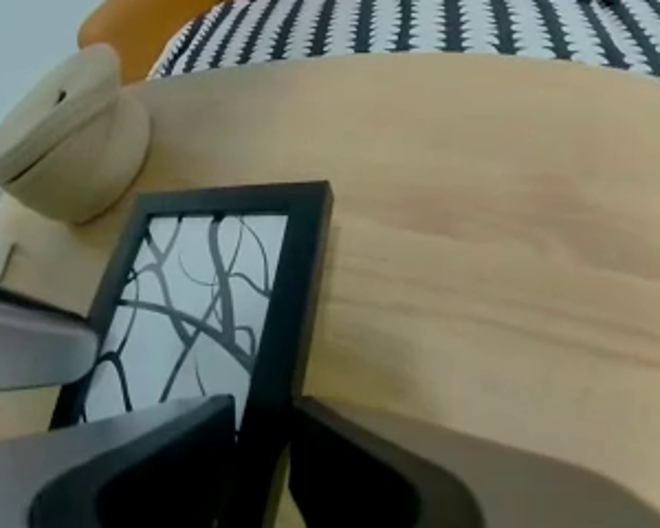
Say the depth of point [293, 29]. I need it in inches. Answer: Maybe 17.9 inches.
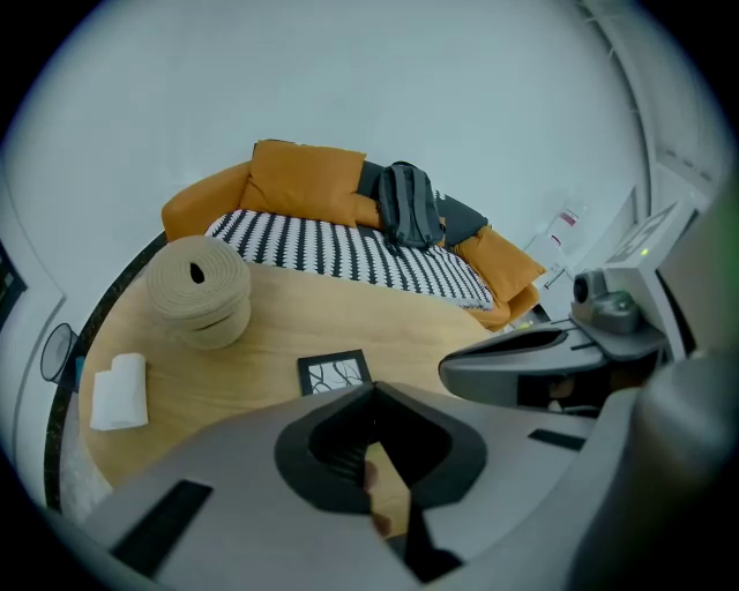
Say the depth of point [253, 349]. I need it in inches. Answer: Maybe 9.5 inches.
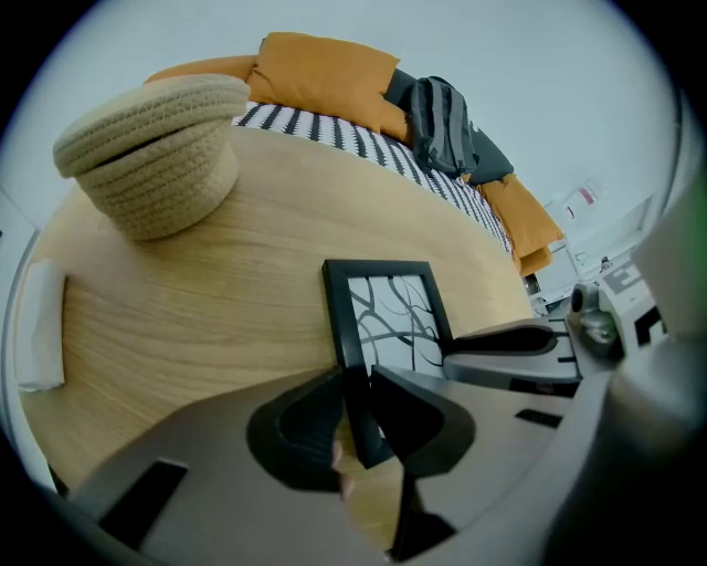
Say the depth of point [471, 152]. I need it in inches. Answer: Maybe 20.6 inches.
